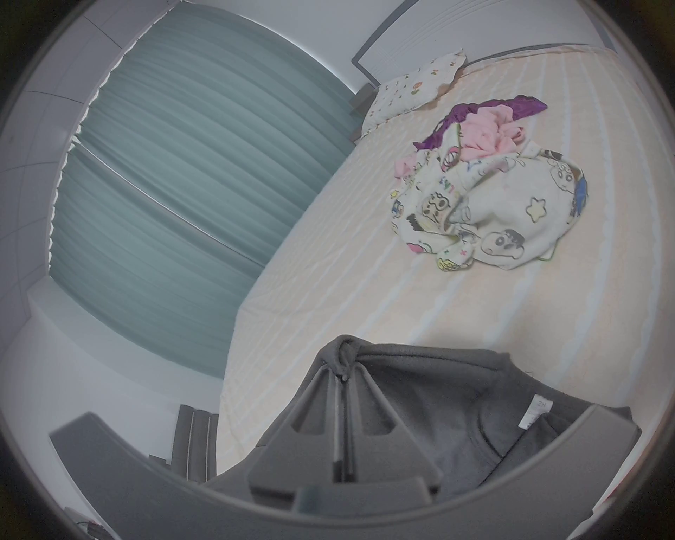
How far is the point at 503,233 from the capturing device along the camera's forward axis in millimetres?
141

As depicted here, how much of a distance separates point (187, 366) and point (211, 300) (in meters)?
1.022

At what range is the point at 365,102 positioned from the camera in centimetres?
109.6

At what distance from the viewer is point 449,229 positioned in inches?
7.50

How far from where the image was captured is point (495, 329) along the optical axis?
147mm

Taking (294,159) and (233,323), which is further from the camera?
(233,323)

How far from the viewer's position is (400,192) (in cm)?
34.2

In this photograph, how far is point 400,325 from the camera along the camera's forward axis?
0.242 metres

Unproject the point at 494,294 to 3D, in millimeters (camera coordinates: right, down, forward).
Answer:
(175, 27, 164)

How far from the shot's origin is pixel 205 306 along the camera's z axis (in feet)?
4.895

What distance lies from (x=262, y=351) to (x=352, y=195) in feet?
2.054

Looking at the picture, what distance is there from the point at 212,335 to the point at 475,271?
7.092 ft

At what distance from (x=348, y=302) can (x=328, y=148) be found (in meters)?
1.463

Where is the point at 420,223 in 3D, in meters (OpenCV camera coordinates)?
(0.121, -0.069, 0.249)

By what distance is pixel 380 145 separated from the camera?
70.7 centimetres

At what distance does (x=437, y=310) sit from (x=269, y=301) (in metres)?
0.680

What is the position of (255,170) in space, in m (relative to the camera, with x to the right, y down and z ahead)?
(-0.630, -0.766, 1.222)

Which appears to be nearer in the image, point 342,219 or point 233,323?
point 342,219

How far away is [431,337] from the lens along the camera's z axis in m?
0.199

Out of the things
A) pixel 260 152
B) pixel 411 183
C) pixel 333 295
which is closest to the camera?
pixel 411 183

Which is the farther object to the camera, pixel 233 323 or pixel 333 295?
pixel 233 323

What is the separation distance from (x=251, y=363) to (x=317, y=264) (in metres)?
0.423

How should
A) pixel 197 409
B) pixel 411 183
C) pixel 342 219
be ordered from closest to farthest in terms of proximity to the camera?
pixel 411 183 < pixel 342 219 < pixel 197 409
